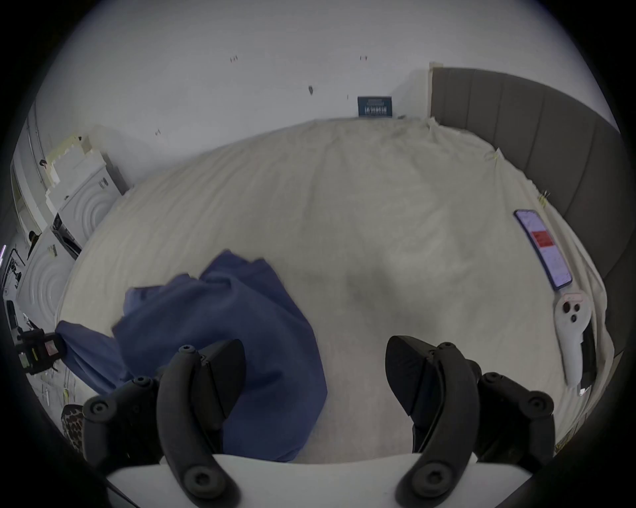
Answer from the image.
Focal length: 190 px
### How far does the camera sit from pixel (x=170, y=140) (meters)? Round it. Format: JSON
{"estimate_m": 0.80}

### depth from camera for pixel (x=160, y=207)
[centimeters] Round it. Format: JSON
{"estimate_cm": 46}

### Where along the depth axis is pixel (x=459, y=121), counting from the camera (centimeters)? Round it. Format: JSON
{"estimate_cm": 44}

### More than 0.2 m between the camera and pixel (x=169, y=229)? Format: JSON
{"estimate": true}

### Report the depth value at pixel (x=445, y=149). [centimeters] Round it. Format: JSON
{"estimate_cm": 40}

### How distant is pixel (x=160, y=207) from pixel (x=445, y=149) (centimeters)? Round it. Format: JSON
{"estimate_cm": 89}

